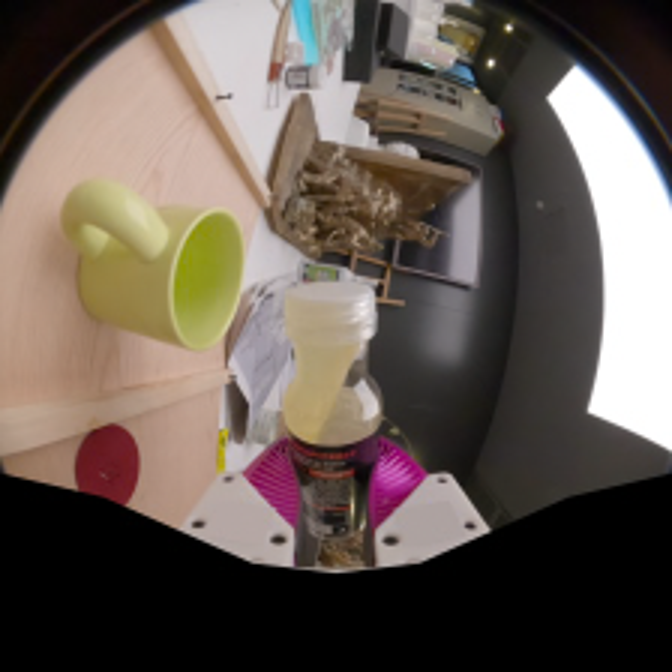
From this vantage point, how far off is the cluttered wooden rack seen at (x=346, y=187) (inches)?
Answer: 16.6 in
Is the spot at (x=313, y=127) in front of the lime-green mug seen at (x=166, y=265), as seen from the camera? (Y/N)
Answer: N
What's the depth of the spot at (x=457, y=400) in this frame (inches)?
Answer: 97.6 in
